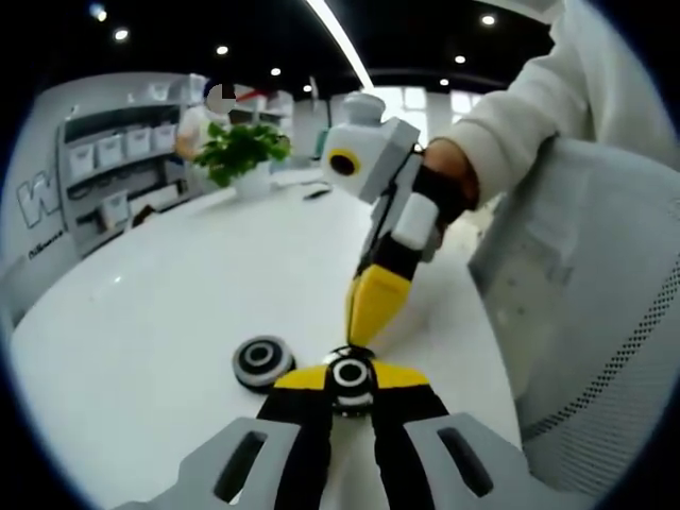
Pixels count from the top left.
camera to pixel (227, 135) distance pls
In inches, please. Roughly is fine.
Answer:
24 in
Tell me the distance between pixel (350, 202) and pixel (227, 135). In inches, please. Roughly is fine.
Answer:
20 in
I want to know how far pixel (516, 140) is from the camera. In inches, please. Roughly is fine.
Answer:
6 in
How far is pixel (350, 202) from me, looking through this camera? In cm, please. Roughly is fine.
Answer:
56 cm
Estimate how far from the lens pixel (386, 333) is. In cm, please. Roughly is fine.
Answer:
17 cm
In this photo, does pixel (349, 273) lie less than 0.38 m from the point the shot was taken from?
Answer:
yes
